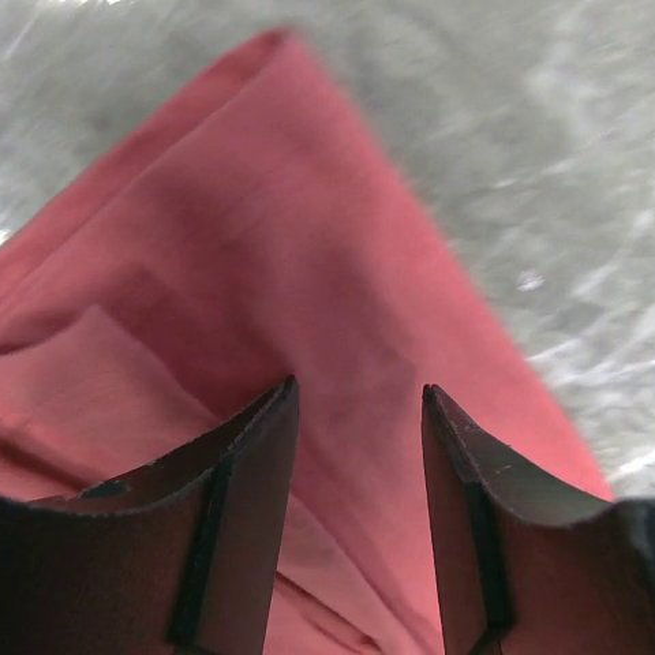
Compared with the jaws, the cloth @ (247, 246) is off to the left.
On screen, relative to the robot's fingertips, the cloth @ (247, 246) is higher.
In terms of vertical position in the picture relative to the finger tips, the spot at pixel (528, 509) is further down.
